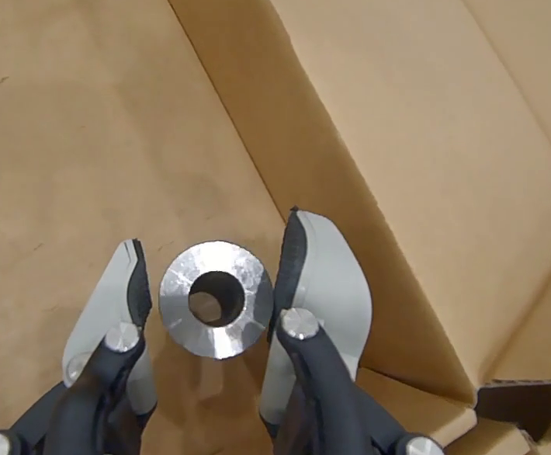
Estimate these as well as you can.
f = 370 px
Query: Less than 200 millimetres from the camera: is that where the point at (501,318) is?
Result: Yes.
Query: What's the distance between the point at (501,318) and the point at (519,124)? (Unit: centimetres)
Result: Around 15 centimetres, point to point.
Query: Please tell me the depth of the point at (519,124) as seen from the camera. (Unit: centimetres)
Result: 23 centimetres from the camera.
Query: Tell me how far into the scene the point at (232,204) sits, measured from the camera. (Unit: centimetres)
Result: Approximately 18 centimetres.
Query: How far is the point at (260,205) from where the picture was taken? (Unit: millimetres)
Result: Roughly 182 millimetres from the viewpoint.
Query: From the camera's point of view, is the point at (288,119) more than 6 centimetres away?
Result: Yes.
